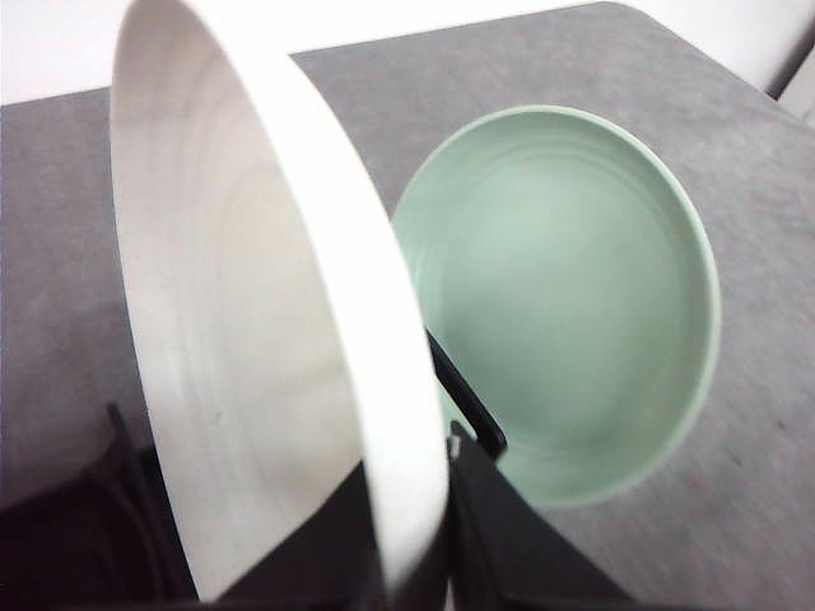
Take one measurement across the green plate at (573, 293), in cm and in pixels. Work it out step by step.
True size ≈ 18.4 cm
Edges: (483, 117), (660, 461)
Size in the image = √((660 − 483)² + (461 − 117)²) = 387 px
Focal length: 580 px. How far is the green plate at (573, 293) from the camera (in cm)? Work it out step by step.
Distance = focal length × true size / size in the image = 580 × 18.4 / 387 = 27.6 cm
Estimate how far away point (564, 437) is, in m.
0.301
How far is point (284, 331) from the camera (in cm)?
17.5
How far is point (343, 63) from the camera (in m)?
0.594
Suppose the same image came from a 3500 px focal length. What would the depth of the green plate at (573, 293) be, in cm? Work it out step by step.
Distance = focal length × true size / size in the image = 3500 × 18.4 / 387 = 166.4 cm
